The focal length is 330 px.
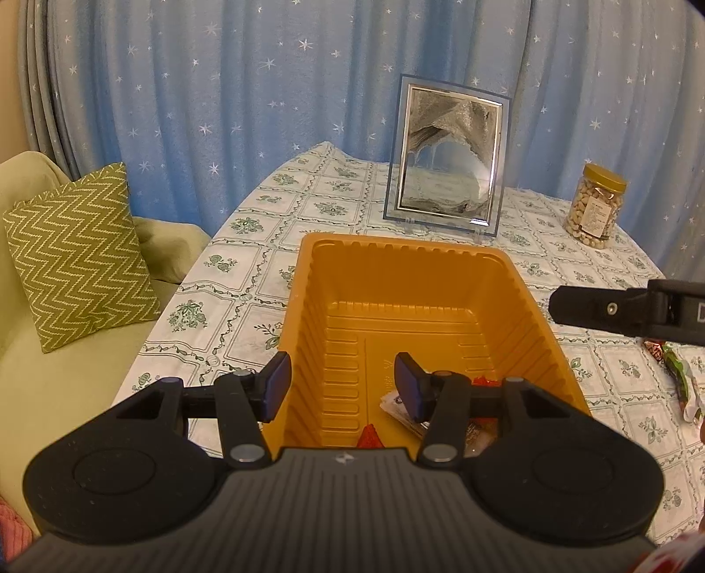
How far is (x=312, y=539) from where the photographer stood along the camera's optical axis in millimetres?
39

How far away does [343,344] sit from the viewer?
295mm

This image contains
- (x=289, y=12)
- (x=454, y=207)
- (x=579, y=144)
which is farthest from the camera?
(x=579, y=144)

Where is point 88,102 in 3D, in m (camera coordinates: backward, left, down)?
(-0.668, 0.788, -0.543)

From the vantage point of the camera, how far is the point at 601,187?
43.5 centimetres

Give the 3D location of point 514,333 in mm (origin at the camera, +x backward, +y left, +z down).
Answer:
(-266, -154, 49)

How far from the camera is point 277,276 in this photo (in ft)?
1.185

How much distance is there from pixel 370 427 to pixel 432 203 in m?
0.335

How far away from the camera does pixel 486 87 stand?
0.566 meters

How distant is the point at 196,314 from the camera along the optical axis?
30.2 centimetres

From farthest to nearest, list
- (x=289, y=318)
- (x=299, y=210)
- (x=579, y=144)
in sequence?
(x=579, y=144)
(x=299, y=210)
(x=289, y=318)

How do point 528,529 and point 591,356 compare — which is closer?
point 528,529

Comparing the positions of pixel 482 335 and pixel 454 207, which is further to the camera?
pixel 454 207

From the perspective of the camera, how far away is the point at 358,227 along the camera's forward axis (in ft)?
1.489

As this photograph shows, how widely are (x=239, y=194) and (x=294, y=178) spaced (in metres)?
0.335

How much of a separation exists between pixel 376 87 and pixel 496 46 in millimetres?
287

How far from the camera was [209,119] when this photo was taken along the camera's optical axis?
703 mm

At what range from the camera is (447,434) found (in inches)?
2.61

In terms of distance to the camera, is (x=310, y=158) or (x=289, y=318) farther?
(x=310, y=158)

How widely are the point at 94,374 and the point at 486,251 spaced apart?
80.0 cm

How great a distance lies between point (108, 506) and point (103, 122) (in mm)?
1125

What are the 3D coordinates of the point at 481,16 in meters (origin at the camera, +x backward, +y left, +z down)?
(-0.467, -0.282, -0.536)

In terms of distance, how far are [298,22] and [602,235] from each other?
29.90 inches
